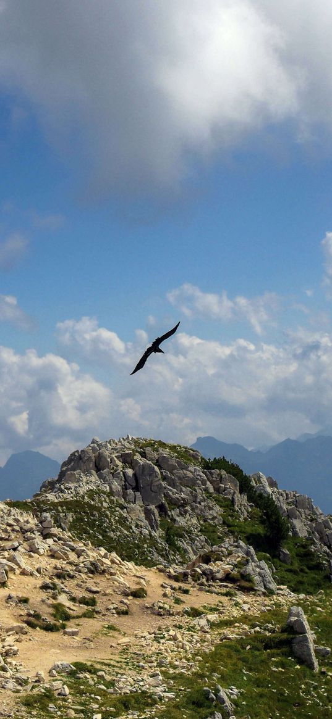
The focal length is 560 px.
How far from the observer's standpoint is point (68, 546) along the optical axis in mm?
48781

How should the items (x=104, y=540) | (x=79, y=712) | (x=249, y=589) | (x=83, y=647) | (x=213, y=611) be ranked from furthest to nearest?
(x=104, y=540)
(x=249, y=589)
(x=213, y=611)
(x=83, y=647)
(x=79, y=712)

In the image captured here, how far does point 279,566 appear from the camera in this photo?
79625mm

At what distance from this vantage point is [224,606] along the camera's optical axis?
45062mm

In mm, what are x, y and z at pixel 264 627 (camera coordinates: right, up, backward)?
(6799, -18485, -38375)

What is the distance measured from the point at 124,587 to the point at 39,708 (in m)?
23.1

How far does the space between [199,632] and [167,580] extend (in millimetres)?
13813

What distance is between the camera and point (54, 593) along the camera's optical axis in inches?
1499

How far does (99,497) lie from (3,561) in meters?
38.5

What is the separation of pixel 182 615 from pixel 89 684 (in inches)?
678

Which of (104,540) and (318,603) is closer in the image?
(318,603)

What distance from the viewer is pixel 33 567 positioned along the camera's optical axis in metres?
41.2

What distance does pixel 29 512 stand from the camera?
62.8 m

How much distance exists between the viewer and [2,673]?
23703 mm

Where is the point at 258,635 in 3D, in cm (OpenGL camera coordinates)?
(605, -1818, -3666)

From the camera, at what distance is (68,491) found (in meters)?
76.1

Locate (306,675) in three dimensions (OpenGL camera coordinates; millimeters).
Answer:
(8213, -18444, -32531)

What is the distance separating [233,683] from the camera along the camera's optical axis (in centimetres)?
2939

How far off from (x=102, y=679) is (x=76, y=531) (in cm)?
4020

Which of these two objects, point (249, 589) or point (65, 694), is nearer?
point (65, 694)

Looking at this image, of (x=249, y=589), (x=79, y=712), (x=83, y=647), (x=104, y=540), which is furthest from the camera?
(x=104, y=540)

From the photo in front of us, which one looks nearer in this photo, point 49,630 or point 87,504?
point 49,630

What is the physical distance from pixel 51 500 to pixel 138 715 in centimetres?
5132
